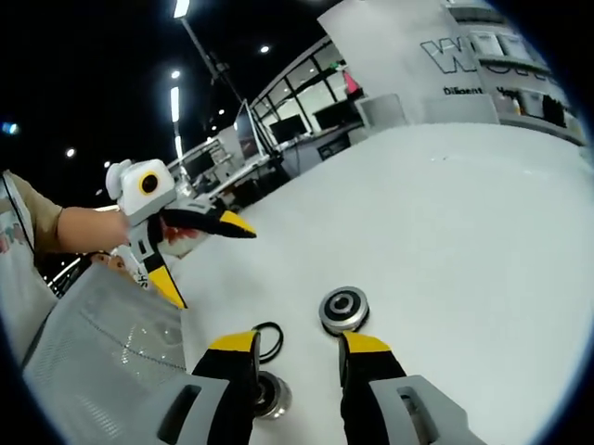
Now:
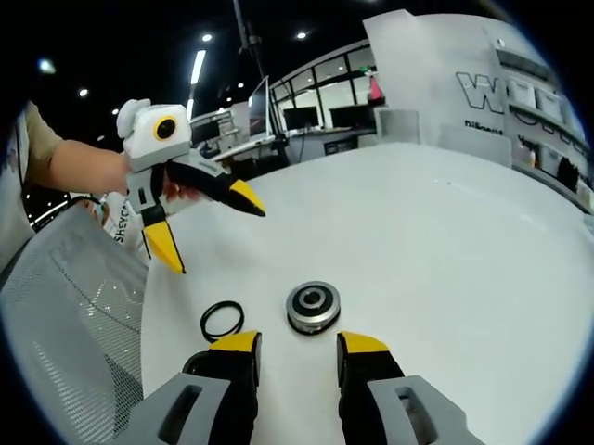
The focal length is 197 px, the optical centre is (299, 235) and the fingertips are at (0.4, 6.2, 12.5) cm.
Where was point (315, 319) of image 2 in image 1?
[348, 321]
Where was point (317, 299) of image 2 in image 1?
[347, 304]
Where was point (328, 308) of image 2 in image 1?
[357, 309]
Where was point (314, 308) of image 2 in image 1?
[345, 312]
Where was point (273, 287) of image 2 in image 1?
[301, 301]
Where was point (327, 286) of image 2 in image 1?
[353, 290]
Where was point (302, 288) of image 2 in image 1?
[331, 296]
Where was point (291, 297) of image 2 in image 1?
[323, 306]
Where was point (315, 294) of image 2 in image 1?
[343, 299]
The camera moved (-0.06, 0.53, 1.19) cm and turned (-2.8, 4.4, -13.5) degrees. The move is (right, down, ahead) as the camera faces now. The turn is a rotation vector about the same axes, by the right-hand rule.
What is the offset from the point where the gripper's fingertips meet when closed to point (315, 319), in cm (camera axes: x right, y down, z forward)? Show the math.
Match in image 1: (348, 321)
Lens distortion: small
Corrected for the turn = (348, 321) rotated by (2.8, -4.4, 13.5) degrees = (312, 316)
Parallax in x = 312 - 315 = -3 px, too small to triangulate
Depth by eye ≈ 13.0 cm
Right of the camera ≈ 1.2 cm
Down from the camera ≈ 5.9 cm
From the fingertips = (right, down, depth) - fingertips = (1.2, 5.9, 13.0) - (0.4, 6.2, 12.5) = (0.8, -0.3, 0.5) cm
Would closing now pinch that exact spot? yes
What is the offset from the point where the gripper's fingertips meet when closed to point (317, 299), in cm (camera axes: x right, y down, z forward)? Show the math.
Match in image 1: (347, 304)
Lens distortion: small
Corrected for the turn = (347, 304) rotated by (2.8, -4.4, 13.5) degrees = (315, 300)
Parallax in x = 315 - 317 = -2 px, too small to triangulate
Depth by eye ≈ 14.4 cm
Right of the camera ≈ 1.4 cm
Down from the camera ≈ 4.9 cm
From the fingertips = (right, down, depth) - fingertips = (1.4, 4.9, 14.4) - (0.4, 6.2, 12.5) = (1.0, -1.3, 1.9) cm
Would closing now pinch that exact spot? no
